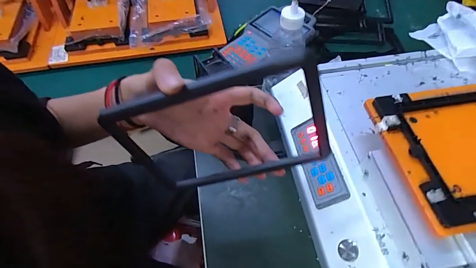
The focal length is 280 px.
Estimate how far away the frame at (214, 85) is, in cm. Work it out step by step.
Opposite edges: (100, 126), (319, 75)
Real size: about 18.5 cm
Size in pixels = sqrt((319 - 100)^2 + (126 - 75)^2) = 225 px
Distance = focal length * real size / size in pixels = 280 * 18.5 / 225 = 23.0 cm
